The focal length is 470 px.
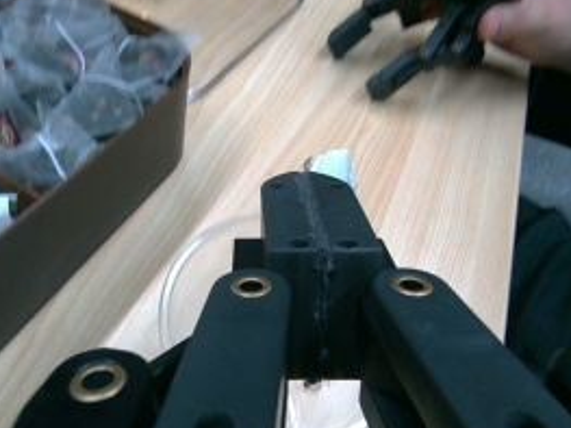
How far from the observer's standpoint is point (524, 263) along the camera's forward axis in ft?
1.194

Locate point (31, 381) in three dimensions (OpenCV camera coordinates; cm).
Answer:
(-10.6, 7.0, 19.1)

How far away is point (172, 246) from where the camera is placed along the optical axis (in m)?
0.249

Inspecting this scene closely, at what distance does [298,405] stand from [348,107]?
233 millimetres

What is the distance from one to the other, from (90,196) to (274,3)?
0.317 m

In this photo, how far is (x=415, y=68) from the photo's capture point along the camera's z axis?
14.18 inches

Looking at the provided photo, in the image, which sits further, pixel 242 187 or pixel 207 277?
pixel 242 187

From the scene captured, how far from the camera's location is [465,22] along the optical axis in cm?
35.1

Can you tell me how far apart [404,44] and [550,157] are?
118.3cm

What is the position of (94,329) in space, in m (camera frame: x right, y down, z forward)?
(-0.087, 0.053, 0.211)

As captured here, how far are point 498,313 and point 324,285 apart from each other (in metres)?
0.218

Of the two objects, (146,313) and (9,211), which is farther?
(146,313)

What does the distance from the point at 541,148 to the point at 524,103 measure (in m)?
1.166

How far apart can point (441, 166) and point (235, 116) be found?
0.498ft

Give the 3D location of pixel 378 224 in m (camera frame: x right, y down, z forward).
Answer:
(0.057, 0.007, 0.293)

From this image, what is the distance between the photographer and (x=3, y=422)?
0.179 metres

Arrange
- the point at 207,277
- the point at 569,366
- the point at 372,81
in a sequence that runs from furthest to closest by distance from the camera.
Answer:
the point at 372,81 → the point at 207,277 → the point at 569,366

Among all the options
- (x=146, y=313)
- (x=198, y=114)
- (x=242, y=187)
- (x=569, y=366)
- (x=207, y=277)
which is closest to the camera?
(x=569, y=366)

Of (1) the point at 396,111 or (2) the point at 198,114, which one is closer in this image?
(2) the point at 198,114

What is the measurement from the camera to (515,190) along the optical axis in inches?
13.51

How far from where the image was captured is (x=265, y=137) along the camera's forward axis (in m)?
0.323

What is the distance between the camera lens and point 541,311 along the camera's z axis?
327 millimetres

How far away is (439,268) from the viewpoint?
281 millimetres
